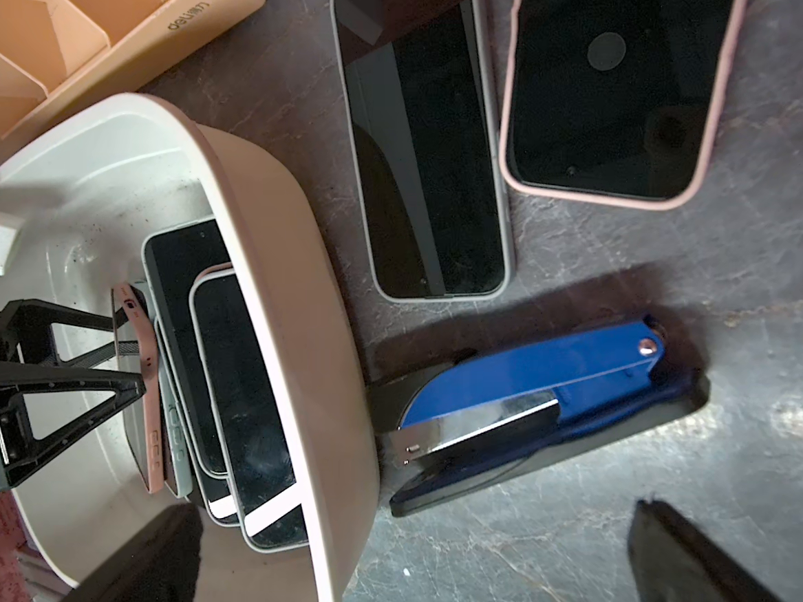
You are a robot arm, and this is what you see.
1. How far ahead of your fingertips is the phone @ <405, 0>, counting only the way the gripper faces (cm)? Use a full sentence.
For the fingertips to be even with the phone @ <405, 0>, the arm must advance 17.3 centimeters.
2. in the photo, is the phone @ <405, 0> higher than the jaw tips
Yes.
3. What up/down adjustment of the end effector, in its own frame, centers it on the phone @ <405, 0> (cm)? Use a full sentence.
The TCP, moving up or down in the gripper's frame to center on the phone @ <405, 0>, needs to go 9.6 centimeters up.
